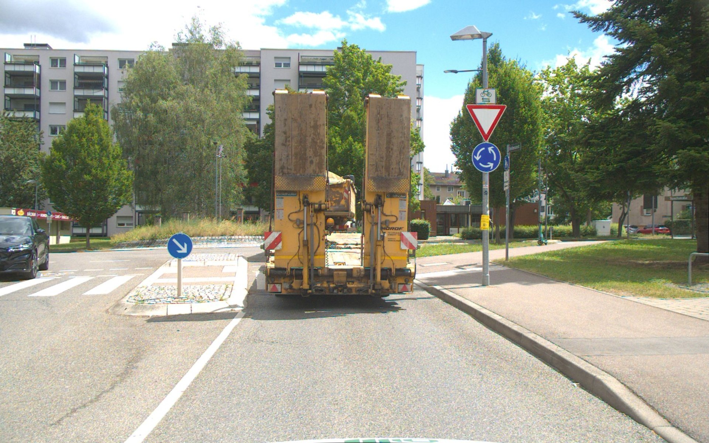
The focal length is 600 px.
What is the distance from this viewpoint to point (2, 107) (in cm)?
7586

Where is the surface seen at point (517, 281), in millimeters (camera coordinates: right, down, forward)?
(3424, 1314, 12963)

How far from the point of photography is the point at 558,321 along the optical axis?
816 cm

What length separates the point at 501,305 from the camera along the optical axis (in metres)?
9.69

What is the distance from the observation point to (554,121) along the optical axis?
5283 centimetres

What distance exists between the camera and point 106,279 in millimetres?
15179

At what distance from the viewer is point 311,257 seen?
953cm

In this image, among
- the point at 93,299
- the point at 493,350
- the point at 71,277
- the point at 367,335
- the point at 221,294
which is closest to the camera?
the point at 493,350

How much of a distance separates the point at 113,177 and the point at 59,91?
3911cm

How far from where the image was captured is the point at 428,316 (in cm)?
942

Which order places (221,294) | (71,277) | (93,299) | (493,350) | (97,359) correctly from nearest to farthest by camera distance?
(97,359) < (493,350) < (221,294) < (93,299) < (71,277)

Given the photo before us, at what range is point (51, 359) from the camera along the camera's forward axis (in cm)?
651

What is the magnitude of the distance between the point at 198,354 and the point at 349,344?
182cm

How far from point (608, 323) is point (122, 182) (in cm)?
4502

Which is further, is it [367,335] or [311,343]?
[367,335]

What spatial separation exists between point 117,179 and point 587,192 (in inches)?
1583

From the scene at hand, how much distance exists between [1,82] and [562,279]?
3241 inches

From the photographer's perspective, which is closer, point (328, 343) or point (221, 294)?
point (328, 343)

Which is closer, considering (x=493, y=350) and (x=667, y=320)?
(x=493, y=350)

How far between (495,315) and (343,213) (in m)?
12.3

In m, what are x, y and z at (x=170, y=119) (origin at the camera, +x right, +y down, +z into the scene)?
(-17.44, -8.60, 54.72)

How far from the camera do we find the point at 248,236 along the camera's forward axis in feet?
101

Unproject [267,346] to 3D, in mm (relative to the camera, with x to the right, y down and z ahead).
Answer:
(-1139, 1507, 7333)
